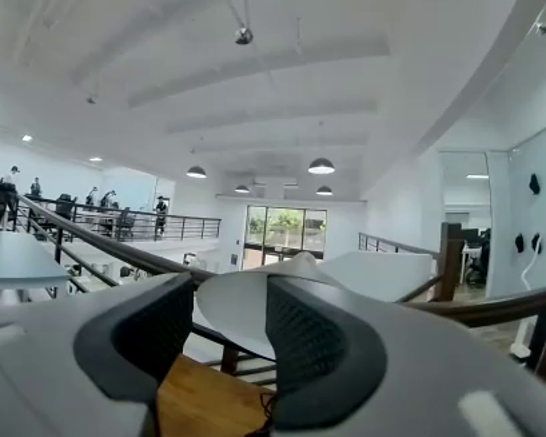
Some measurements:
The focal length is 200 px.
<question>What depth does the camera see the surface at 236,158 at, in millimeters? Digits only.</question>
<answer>6326</answer>
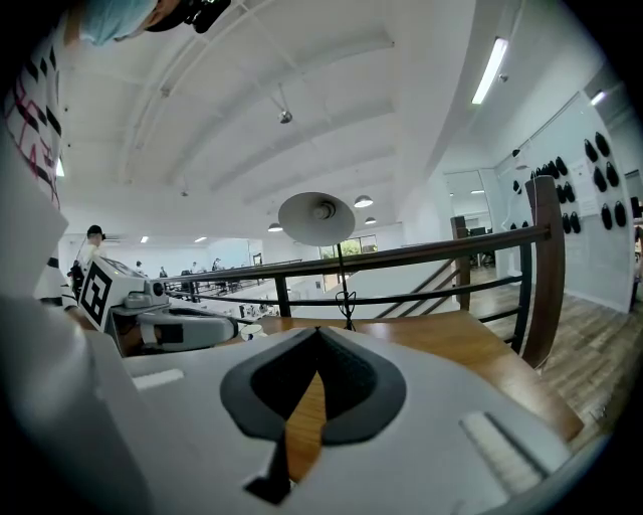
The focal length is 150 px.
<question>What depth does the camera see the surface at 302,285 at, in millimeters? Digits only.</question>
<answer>8414</answer>
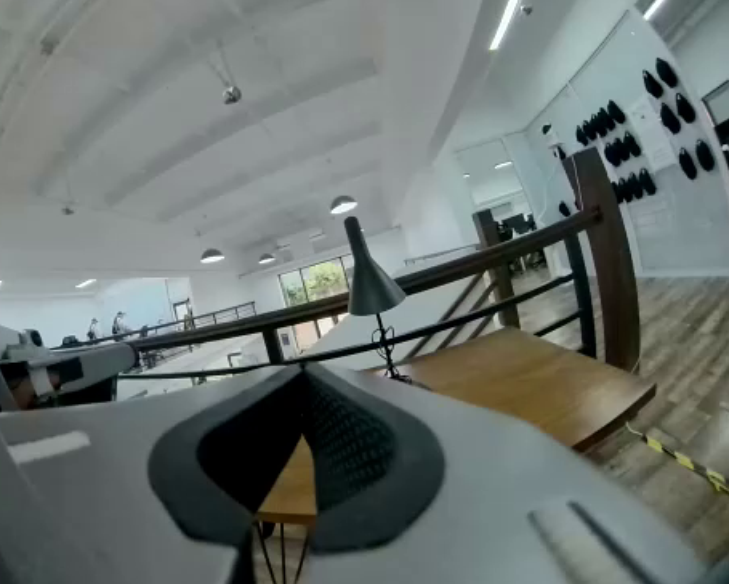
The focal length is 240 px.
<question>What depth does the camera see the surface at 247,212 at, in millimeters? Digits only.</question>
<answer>5549</answer>
